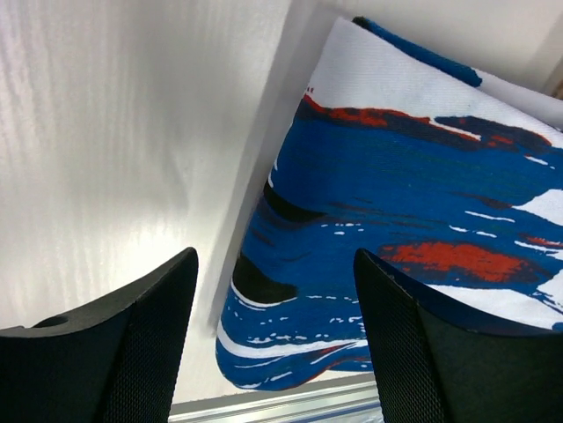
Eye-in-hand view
Is the fabric at <420, 160> leftwards compared to the claw?
[A] No
[B] Yes
=> A
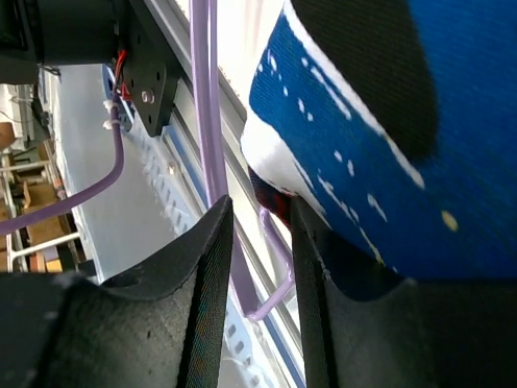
Is the fabric at <425, 91> leftwards compared to the claw?
[A] No
[B] Yes
=> A
